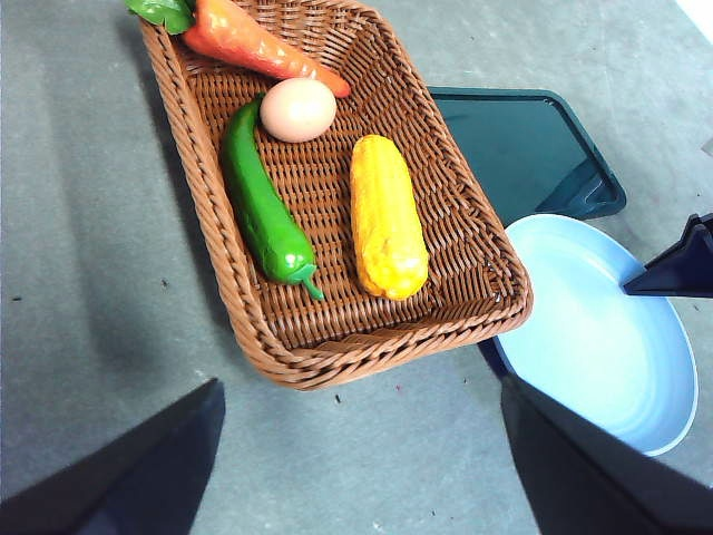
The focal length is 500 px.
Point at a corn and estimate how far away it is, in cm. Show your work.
Position in the image: (387, 215)
Edge pixels: (351, 222), (417, 213)
Size in pixels = sqrt((417 - 351)^2 + (222 - 213)^2) = 67 px
Real size ≈ 4.4 cm
Distance = focal length * real size / size in pixels = 500 * 4.4 / 67 = 32.8 cm
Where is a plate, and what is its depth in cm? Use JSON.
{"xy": [592, 333], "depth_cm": 42.7}
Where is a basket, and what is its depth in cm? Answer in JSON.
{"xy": [277, 346], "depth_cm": 24.4}
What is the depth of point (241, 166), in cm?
32.2
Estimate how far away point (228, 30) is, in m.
0.34
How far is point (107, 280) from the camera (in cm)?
29.9
